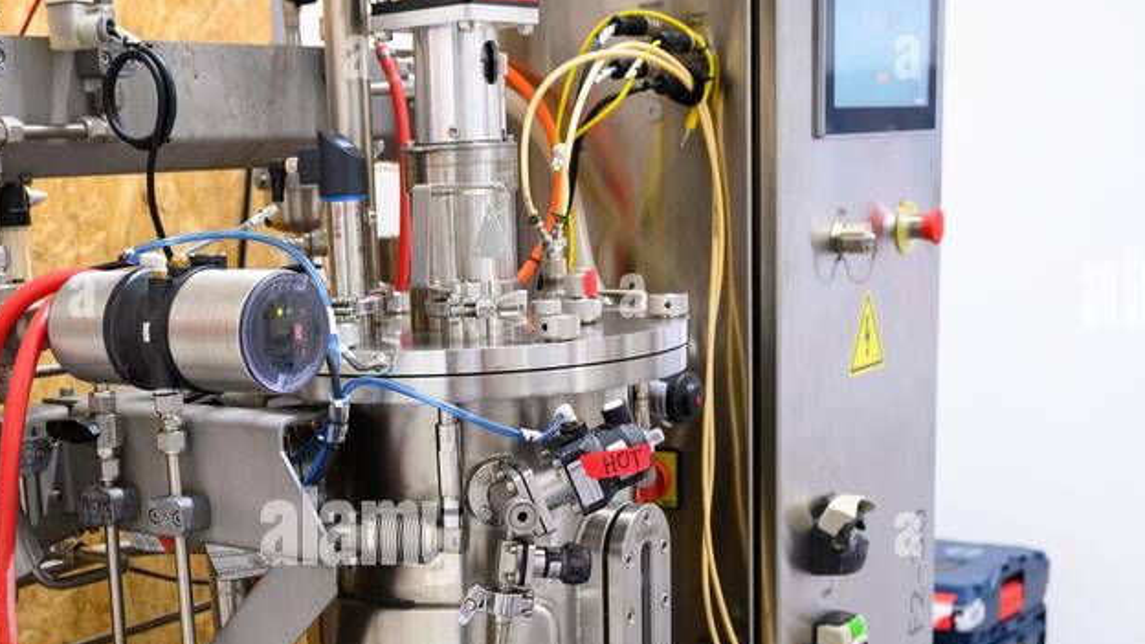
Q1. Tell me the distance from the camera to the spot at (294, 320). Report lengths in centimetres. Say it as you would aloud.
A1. one hundred fifty-seven centimetres

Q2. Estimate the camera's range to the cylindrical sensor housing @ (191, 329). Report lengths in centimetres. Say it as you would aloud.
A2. one hundred fifty-six centimetres

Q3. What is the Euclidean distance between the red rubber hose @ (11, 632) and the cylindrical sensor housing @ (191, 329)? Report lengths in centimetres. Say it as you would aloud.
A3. twenty-eight centimetres

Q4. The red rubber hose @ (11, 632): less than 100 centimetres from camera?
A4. no

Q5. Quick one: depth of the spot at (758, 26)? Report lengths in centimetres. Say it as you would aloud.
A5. two hundred three centimetres

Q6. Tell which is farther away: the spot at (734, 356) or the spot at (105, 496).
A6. the spot at (734, 356)

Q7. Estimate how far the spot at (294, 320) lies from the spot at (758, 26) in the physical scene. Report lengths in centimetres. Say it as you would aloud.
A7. seventy-three centimetres

